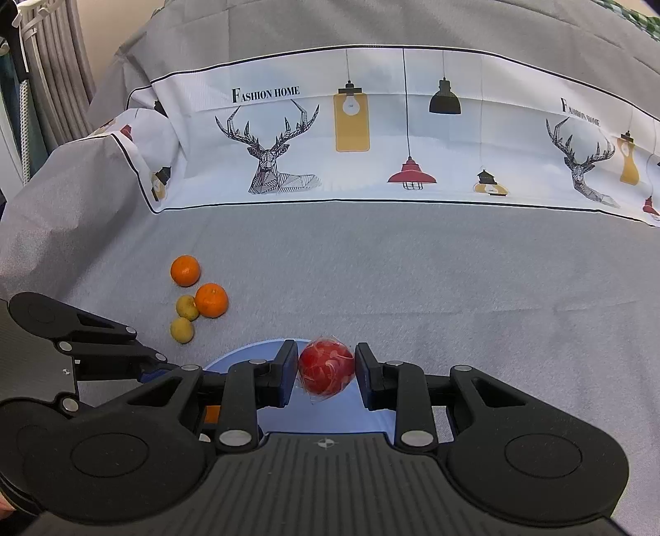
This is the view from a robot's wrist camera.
Can you tell me which is farther away, the surface at column 163, row 390 or the surface at column 410, row 175? Answer: surface at column 410, row 175
Where along the depth axis is the surface at column 228, row 287, counting from the camera in centimetres? Digits only. Answer: 35.9
Please tell me the depth of the surface at column 312, row 94 as seen from the camera. In centimetres, please. Digits only. Answer: 48.8
How far off is the surface at column 120, row 386 from whoever took this picture in centimetres? Digits only. Answer: 26.3
How far away does the surface at column 493, row 268 sit from the point where this was shot in centimetres? Digits only. Answer: 33.8
What's the as-the-crow-flies distance from the surface at column 290, row 198 to the surface at column 120, row 386 in centimetres? Digits only. Answer: 36.8
Distance of the surface at column 290, row 198 from the lens in centimetres? Digits only. Answer: 48.3
